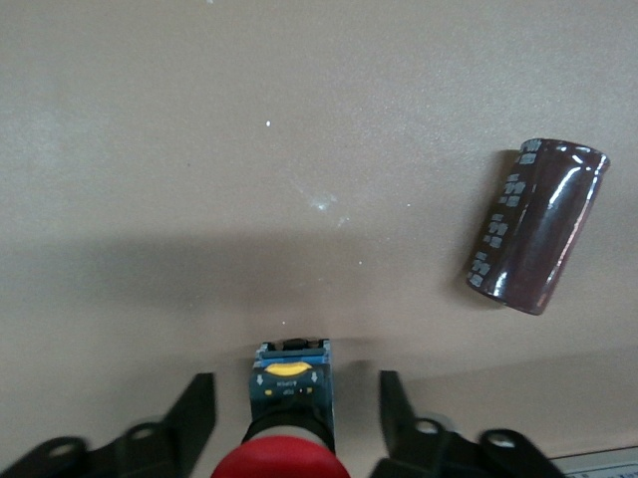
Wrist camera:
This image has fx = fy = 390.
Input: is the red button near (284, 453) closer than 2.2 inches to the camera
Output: no
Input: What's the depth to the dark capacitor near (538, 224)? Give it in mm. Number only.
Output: 139
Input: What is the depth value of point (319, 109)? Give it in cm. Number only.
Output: 15.2
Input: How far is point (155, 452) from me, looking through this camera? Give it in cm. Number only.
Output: 10.2
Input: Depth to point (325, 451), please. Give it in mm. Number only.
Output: 105
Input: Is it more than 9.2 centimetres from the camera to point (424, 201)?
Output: yes
